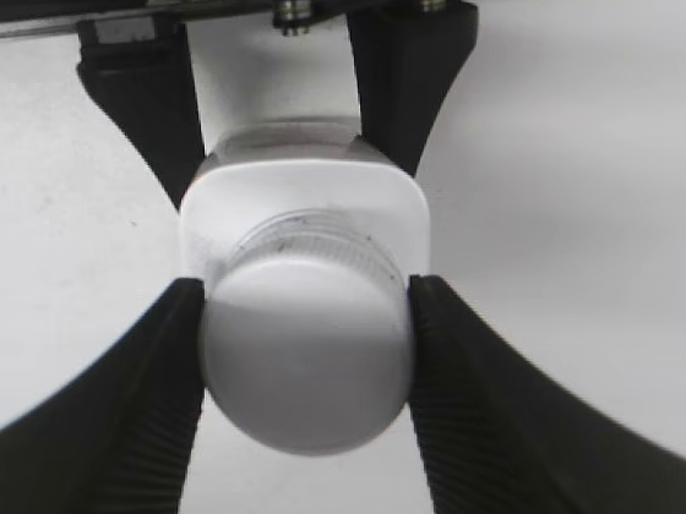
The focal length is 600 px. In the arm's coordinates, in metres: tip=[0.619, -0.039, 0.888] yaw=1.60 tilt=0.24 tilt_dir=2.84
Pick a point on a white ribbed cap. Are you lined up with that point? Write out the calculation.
White ribbed cap: at (305, 349)
Going straight down, the gripper lands at: (308, 323)
Offset right in the picture: about -0.003 m
Offset up in the picture: about 0.006 m (measured in the arm's xy plane; from this camera angle, the point appears below the landing spot)
Picture right, in the arm's axes = (cos(yaw), sin(yaw)) = (cos(1.60), sin(1.60)) = (-0.029, 1.000)
Picture up, in the arm's axes = (-sin(yaw), cos(yaw)) = (-1.000, -0.029)
Move = offset right * picture right + offset up * picture up = -0.003 * (-0.029, 1.000) + 0.006 * (-1.000, -0.029) = (-0.006, -0.003) m
Target = tip + move = (0.619, -0.039) + (-0.006, -0.003) = (0.613, -0.042) m
Length of the move = sqrt((-0.006)^2 + (-0.003)^2) = 0.007 m
Lined up (within 0.02 m)? 0.007 < 0.02, so yes
